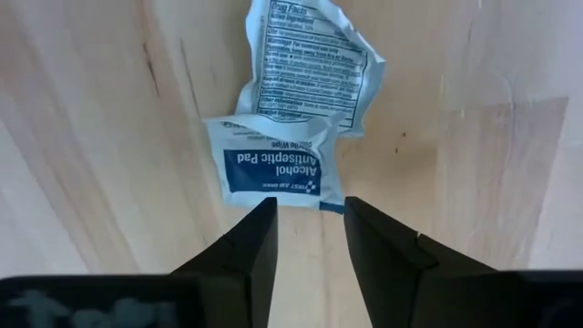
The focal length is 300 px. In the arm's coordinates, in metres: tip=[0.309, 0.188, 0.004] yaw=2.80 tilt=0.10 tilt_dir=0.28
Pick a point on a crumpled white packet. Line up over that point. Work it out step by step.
Crumpled white packet: pixel (310, 67)
Spot straight below the gripper: (318, 201)
Offset right in the picture ≈ -0.005 m
Offset up in the picture ≈ 0.050 m
Picture right, in the arm's axes = (cos(yaw), sin(yaw)) = (cos(2.80), sin(2.80)) = (-0.942, 0.335)
Picture up, in the arm's axes = (-sin(yaw), cos(yaw)) = (-0.335, -0.942)
Move = offset right · picture right + offset up · picture up = -0.005 · (-0.942, 0.335) + 0.050 · (-0.335, -0.942) = (-0.012, -0.049) m
Goal = tip + move = (0.309, 0.188) + (-0.012, -0.049) = (0.297, 0.139) m
Distance to move = √((-0.012)² + (-0.049)²) = 0.050 m
Lined up before the move (within 0.02 m)? 0.050 ≥ 0.02, so no
